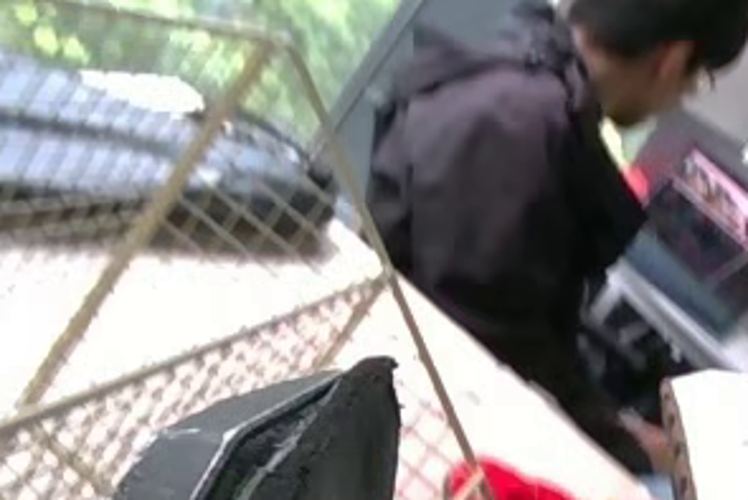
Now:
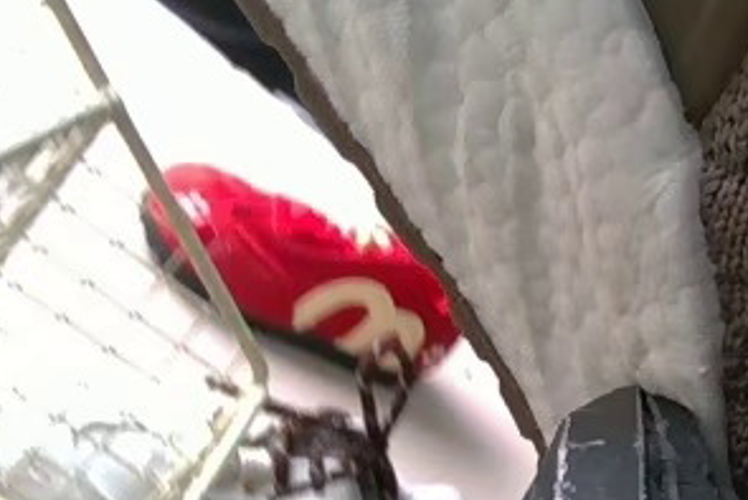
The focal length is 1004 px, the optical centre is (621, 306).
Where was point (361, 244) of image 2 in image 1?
out of view
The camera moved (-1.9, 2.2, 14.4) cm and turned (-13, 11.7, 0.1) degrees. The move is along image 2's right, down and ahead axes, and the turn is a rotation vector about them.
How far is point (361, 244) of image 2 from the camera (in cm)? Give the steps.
Same point in image 1: out of view, so can't triangulate
Depth ≈ 44.6 cm
